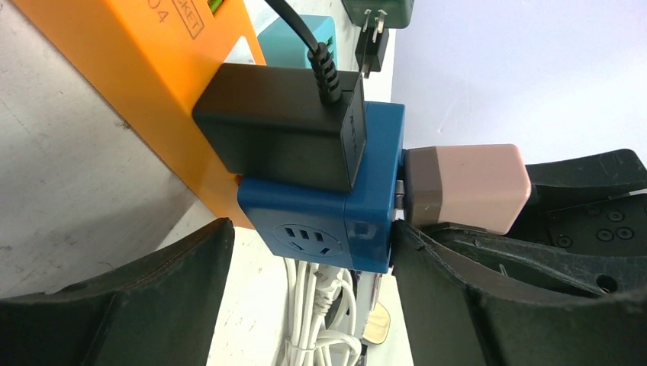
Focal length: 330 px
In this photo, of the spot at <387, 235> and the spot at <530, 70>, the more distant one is the spot at <530, 70>.
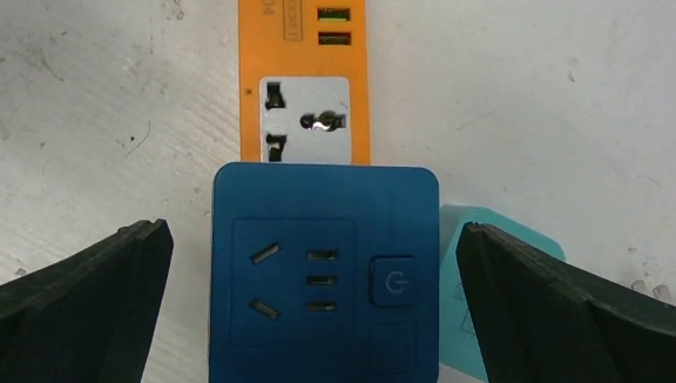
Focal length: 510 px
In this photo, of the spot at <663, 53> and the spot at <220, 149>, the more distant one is the spot at <663, 53>.
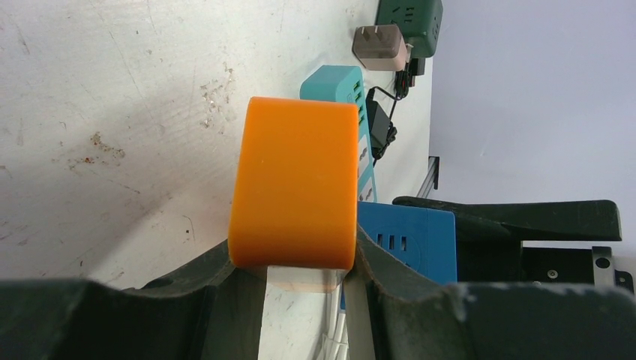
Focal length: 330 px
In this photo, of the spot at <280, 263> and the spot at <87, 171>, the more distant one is the spot at <87, 171>.
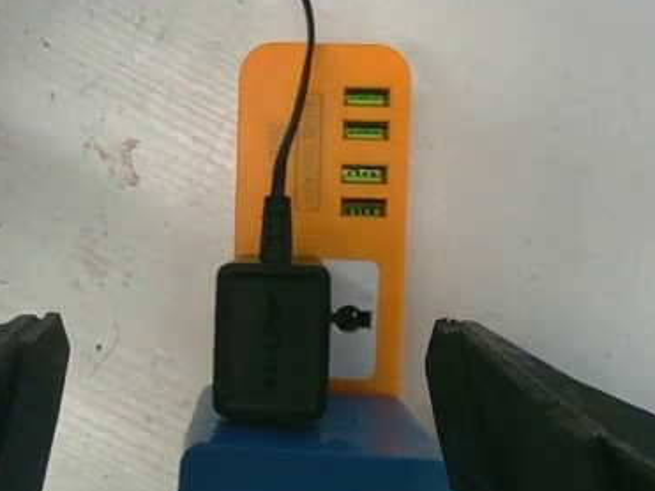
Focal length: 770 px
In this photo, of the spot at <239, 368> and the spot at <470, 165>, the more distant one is the spot at <470, 165>.
